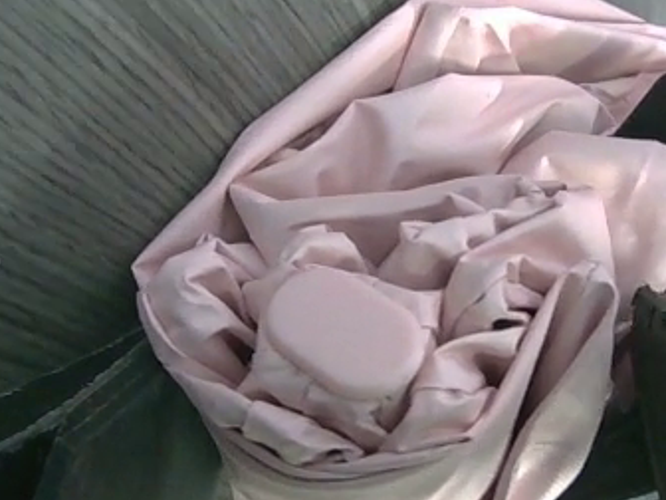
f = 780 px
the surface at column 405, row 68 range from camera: 15.8 centimeters
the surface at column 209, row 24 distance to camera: 12.6 centimeters
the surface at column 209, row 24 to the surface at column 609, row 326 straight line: 8.1 centimeters
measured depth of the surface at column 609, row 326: 12.4 centimeters
